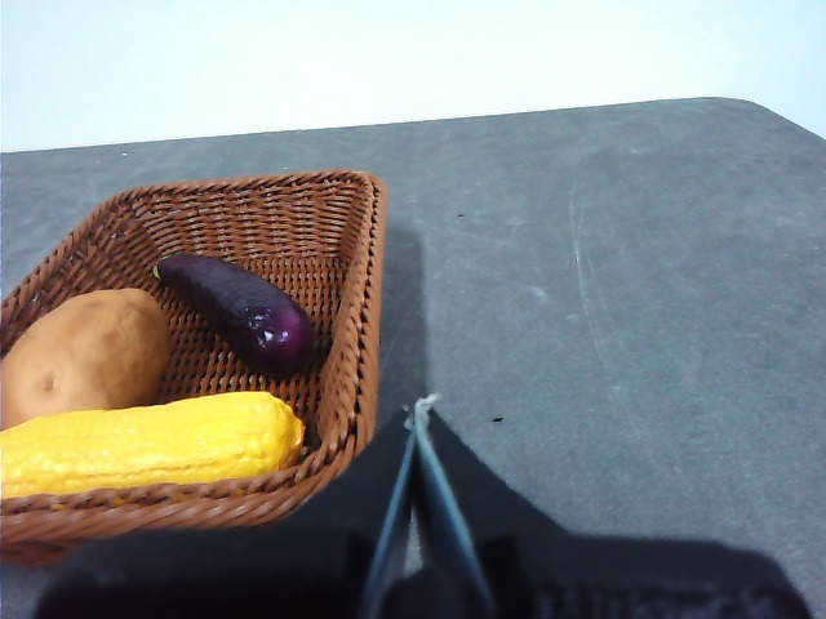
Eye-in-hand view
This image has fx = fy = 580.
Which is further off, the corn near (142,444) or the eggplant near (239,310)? the eggplant
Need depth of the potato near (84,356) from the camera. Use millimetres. about 250 millimetres
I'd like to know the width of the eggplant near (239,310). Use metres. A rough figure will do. about 0.04 metres
